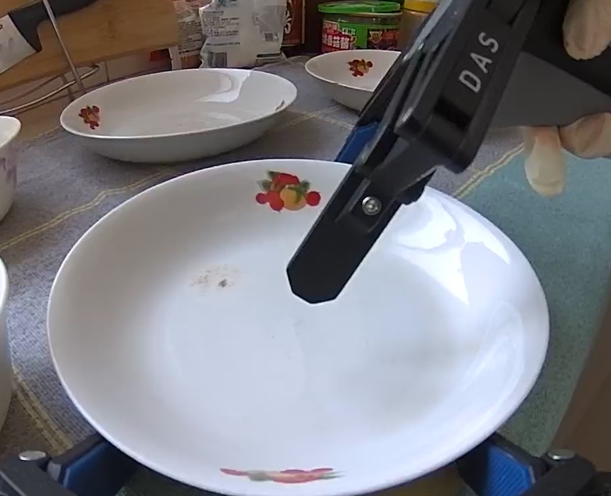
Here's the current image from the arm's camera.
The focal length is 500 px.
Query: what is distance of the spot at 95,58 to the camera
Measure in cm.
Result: Looks like 42.0 centimeters.
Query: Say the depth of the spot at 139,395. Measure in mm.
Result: It's 142 millimeters away.
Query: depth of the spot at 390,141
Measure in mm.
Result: Roughly 135 millimeters from the viewpoint.
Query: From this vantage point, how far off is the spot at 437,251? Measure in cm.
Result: The depth is 20.2 centimeters.
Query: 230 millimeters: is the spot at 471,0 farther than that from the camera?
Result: nope
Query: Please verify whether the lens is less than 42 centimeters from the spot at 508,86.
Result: yep
